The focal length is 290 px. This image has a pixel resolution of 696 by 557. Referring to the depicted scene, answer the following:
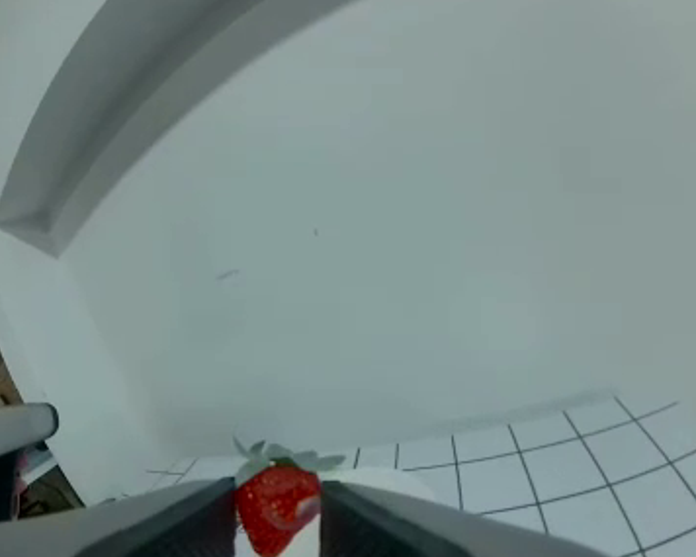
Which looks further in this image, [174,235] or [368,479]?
[174,235]

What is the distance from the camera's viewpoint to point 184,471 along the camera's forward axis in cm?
36.0

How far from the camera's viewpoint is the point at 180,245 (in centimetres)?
47.8

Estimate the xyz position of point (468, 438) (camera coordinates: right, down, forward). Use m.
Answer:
(0.145, 0.175, 0.305)

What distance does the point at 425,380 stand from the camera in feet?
1.364

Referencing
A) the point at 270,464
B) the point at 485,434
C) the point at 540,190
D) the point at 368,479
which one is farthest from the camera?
the point at 540,190

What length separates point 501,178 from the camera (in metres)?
0.353

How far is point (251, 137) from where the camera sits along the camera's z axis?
41.4 cm

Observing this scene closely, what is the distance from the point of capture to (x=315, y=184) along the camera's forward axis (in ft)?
1.334

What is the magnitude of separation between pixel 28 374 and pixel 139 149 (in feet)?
2.218

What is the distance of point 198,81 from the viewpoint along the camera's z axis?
1.354 feet

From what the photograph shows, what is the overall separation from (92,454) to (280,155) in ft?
2.813

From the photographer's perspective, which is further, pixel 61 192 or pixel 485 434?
pixel 61 192

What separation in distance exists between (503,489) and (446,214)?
1.001 ft

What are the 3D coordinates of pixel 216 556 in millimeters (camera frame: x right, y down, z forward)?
(-41, 94, 66)

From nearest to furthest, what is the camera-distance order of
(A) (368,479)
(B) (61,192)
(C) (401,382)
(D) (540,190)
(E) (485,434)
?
(A) (368,479) < (E) (485,434) < (D) (540,190) < (C) (401,382) < (B) (61,192)

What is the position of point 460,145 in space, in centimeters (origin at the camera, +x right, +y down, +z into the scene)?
(13.9, -16.2, 35.7)

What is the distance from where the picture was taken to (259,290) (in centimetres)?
45.6

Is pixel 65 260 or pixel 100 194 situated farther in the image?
pixel 65 260

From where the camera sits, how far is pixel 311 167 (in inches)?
15.88

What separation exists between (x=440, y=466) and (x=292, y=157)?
16.77 inches

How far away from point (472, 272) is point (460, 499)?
0.853 ft

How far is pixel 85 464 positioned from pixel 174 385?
1.256 feet
